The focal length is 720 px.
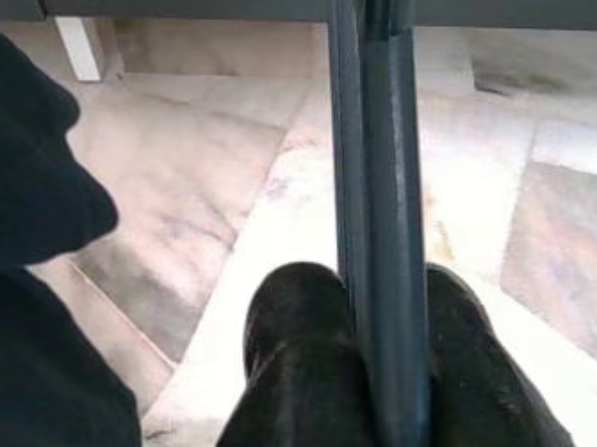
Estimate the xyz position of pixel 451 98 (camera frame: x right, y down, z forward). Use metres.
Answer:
(0.218, -0.178, 1.055)

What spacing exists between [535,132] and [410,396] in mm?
1020

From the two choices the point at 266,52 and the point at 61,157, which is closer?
the point at 61,157

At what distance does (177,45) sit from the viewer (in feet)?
3.653

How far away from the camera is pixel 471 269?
918 mm

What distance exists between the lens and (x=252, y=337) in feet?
0.276

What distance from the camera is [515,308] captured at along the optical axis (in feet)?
2.922

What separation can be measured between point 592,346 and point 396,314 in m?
0.878

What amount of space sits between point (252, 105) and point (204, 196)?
0.168 metres

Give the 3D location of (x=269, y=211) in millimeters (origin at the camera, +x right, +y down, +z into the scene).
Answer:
(-38, -16, 962)

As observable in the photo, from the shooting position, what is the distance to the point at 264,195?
0.975m

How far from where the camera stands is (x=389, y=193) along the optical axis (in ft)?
0.227

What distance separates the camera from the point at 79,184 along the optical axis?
403 mm

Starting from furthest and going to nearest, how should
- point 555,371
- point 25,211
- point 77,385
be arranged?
point 555,371, point 77,385, point 25,211

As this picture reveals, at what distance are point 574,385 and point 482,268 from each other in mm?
173

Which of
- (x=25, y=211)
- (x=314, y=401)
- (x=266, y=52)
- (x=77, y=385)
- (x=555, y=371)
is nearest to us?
(x=314, y=401)

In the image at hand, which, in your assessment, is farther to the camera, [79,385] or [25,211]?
[79,385]

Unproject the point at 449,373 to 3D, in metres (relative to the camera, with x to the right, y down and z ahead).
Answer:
(0.014, 0.014, 0.070)

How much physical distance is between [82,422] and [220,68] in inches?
25.30

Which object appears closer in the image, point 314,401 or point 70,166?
point 314,401

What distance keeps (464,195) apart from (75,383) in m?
0.592

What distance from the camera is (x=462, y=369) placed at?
0.070 m

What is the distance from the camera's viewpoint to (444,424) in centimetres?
6.5
